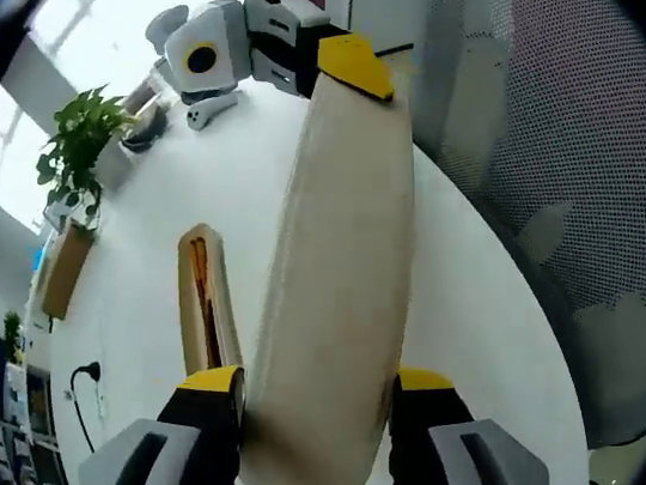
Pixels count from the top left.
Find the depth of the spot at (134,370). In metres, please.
~0.247 m
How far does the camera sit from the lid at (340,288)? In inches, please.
~3.4 in
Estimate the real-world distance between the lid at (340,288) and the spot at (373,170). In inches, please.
~2.0 in
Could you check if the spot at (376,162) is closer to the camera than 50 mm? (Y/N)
N
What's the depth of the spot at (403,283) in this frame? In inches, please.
~3.6 in
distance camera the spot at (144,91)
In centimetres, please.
~119.1 cm
